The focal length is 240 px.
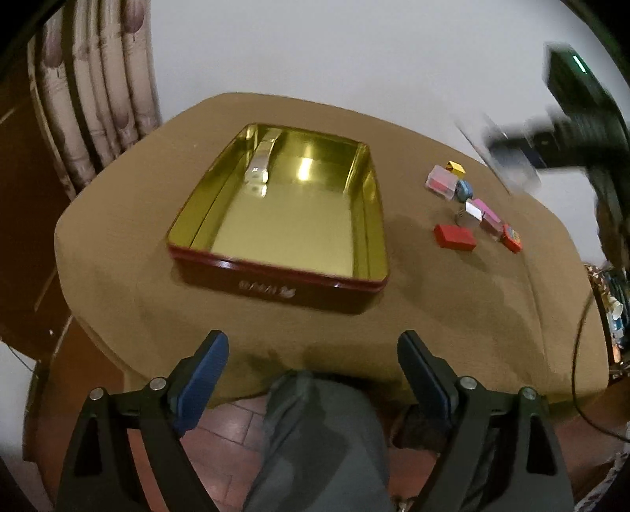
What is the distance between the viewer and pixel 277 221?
277 millimetres

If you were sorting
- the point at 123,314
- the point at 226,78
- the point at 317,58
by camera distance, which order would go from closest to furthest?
the point at 123,314, the point at 317,58, the point at 226,78

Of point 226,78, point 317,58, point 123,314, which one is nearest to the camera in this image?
point 123,314

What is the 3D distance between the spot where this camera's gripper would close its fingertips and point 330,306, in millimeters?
82

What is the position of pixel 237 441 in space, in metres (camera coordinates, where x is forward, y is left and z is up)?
(0.568, 0.240, -0.533)

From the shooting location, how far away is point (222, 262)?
171 millimetres

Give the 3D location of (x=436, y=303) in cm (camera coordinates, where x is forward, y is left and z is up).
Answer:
(24.4, -13.3, -4.1)

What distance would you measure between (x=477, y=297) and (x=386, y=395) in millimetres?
171

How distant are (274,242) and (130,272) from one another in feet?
0.550

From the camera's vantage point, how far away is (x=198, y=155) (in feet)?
1.103

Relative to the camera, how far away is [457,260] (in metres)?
0.288

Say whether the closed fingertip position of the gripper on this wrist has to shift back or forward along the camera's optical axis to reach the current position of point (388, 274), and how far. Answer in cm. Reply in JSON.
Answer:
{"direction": "forward", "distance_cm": 5.7}

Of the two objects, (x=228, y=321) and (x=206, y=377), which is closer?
(x=206, y=377)

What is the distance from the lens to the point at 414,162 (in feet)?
1.398

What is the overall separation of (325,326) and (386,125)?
21.62 inches

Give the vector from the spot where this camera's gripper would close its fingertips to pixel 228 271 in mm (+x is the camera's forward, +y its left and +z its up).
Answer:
(46, 66, 31)

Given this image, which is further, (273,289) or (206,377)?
(273,289)

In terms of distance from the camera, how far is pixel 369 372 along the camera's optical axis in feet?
0.644

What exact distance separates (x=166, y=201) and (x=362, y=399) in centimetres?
33.4

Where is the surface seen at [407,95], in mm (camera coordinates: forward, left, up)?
(476, -234, 439)

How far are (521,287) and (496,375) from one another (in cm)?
17.4

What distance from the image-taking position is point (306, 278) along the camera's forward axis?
0.178m

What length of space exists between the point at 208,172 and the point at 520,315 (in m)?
0.450

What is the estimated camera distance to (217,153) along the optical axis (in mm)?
343

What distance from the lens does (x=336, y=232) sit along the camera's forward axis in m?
0.280

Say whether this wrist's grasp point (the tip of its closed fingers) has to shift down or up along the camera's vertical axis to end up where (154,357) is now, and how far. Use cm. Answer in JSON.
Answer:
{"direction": "down", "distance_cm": 4.5}

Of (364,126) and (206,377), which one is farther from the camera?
(364,126)
